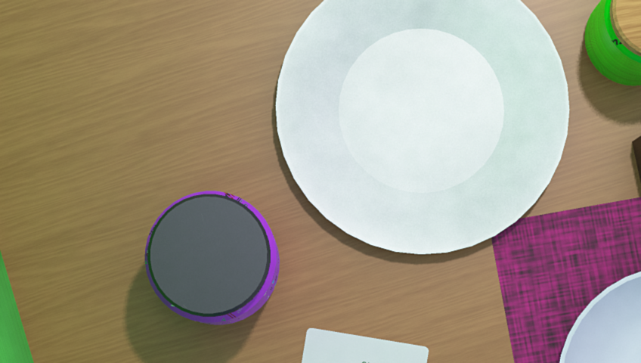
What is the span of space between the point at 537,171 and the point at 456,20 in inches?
4.76

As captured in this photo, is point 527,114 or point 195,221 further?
point 527,114

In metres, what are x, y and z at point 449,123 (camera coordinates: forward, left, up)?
(1.338, -0.091, 0.041)

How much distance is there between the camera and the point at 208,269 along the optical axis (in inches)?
47.82

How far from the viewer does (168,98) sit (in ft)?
4.409

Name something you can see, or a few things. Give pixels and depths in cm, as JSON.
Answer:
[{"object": "plate", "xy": [422, 118], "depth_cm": 133.8}]

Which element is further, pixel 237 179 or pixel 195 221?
pixel 237 179

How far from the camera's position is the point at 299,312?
133.0 centimetres

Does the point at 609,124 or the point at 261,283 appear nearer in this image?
the point at 261,283

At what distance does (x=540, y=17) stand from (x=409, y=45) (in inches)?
3.75

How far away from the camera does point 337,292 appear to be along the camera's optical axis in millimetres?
1331

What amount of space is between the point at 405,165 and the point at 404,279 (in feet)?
0.261

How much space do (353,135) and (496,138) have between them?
100 millimetres

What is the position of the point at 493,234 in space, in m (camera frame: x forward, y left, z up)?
(1.314, -0.119, -0.037)

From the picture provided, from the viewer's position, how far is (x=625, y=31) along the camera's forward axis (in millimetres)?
1227

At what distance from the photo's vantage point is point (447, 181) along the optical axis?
4.377 feet

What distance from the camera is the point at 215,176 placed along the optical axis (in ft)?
4.392

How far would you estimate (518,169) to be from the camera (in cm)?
132.6
